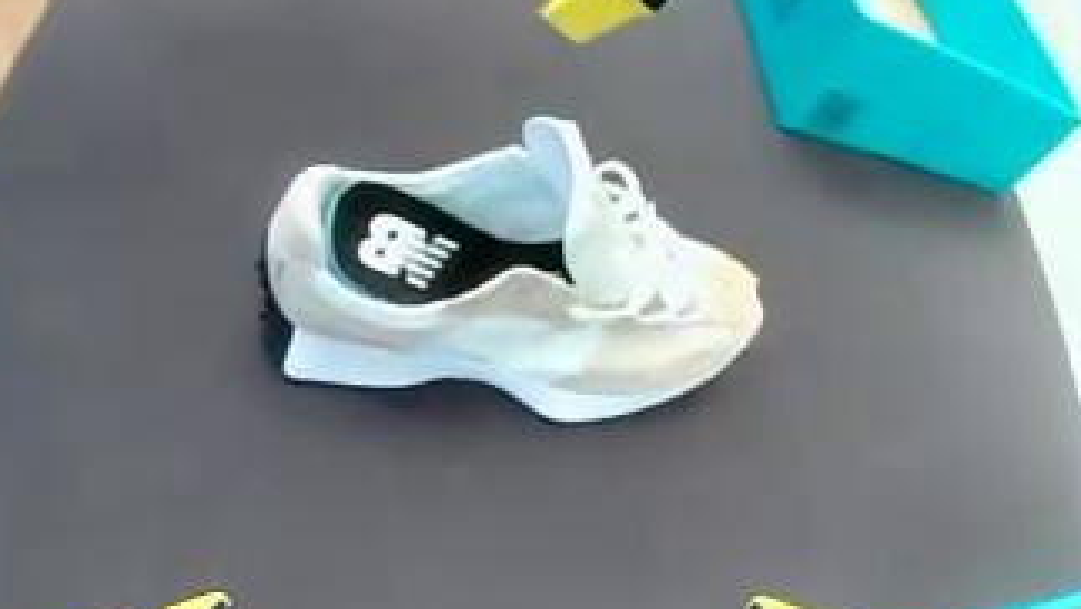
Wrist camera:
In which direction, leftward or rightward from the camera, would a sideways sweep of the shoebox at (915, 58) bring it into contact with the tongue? leftward
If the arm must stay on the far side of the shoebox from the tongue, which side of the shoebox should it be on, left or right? right
